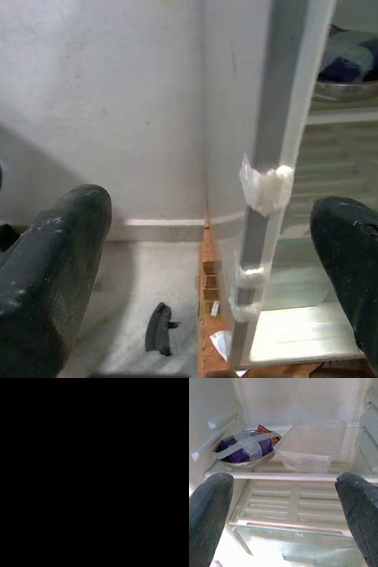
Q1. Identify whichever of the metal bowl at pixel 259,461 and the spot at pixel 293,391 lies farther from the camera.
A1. spot at pixel 293,391

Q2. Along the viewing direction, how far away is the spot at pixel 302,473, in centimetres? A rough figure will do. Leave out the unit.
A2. 30

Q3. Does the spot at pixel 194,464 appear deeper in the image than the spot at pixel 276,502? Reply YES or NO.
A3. NO

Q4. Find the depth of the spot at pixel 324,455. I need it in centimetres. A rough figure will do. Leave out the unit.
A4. 29

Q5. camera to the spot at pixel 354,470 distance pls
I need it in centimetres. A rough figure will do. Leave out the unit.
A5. 49

